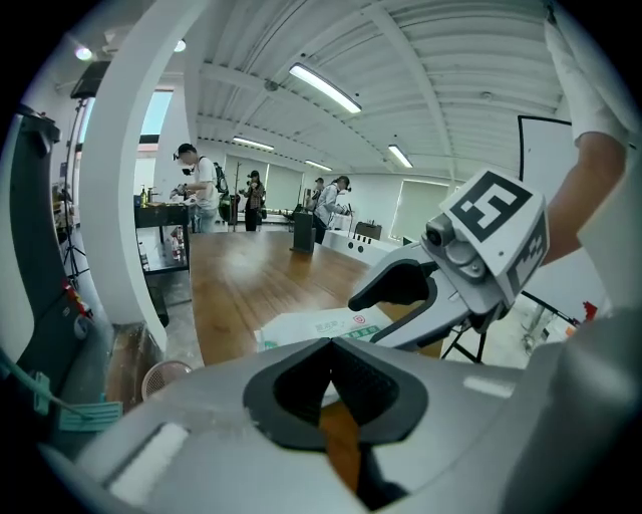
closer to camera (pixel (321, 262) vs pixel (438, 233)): Pixel (438, 233).
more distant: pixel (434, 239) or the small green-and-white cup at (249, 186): Not in this picture.
